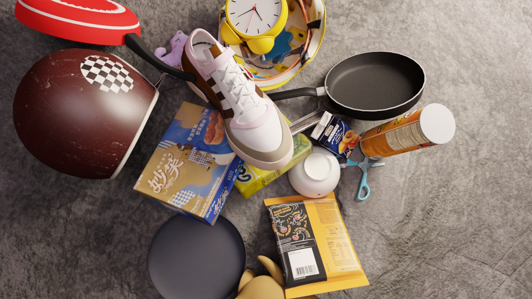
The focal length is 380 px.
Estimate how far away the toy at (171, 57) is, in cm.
80.9
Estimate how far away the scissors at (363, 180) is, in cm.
86.9
